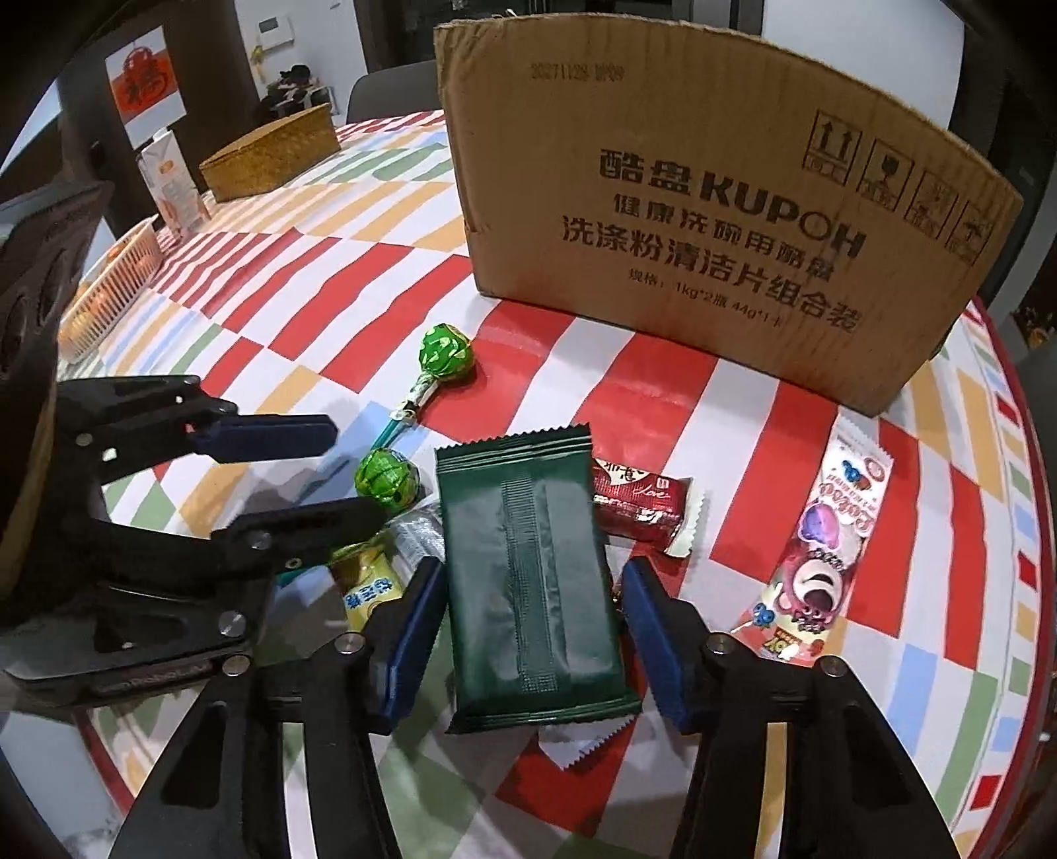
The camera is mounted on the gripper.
<question>Any idea how wide the dark green packet at (x=534, y=622) is? Reply in plain English.</question>
<answer>I'd estimate 0.045 metres.</answer>
<question>The dark green packet at (x=534, y=622) is how far from the camera? Reply in plain English.</question>
<answer>It's 0.104 metres away.</answer>
<question>I want to know how far the carton at (x=717, y=192) is from the camera. Reply in plain English.</question>
<answer>0.113 metres or so.</answer>
